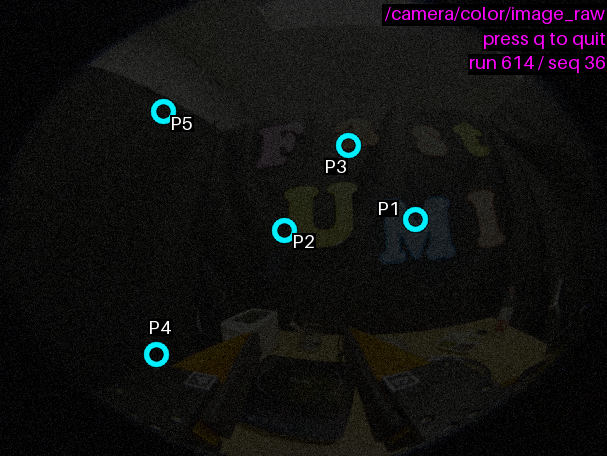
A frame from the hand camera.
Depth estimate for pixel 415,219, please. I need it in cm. 82.3 cm.
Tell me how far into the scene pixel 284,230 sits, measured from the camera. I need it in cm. 99.2 cm.
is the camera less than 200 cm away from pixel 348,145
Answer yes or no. Yes.
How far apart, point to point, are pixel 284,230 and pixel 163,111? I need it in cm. 115.8 cm.
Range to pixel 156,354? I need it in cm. 57.8 cm.
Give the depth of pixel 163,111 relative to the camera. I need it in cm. 81.5 cm.
